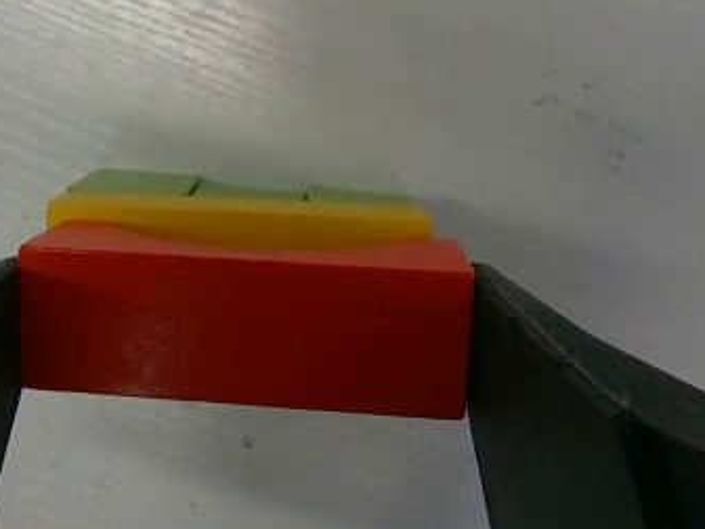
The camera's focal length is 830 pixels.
the wood block tower at (244, 309) observed depth ... 13 cm
deeper object, the spot at pixel (569, 374) vs the spot at pixel (137, 189) ... the spot at pixel (137, 189)
camera-to-spot at pixel (250, 435) distance ... 21 cm
the wood block tower at (244, 309) / the spot at pixel (250, 435) distance ... 9 cm
the spot at pixel (229, 93) distance from lens ... 19 cm
